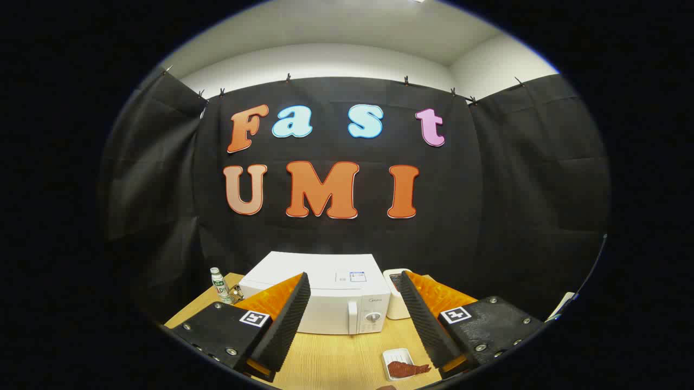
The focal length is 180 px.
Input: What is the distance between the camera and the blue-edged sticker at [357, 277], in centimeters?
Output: roughly 45.2 cm
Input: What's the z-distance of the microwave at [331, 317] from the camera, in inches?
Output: roughly 15.0 in
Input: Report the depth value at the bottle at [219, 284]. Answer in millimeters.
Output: roughly 451 mm
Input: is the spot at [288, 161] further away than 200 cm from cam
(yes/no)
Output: no
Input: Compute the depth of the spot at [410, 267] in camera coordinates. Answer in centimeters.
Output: roughly 88.8 cm
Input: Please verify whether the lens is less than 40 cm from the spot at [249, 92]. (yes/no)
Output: no
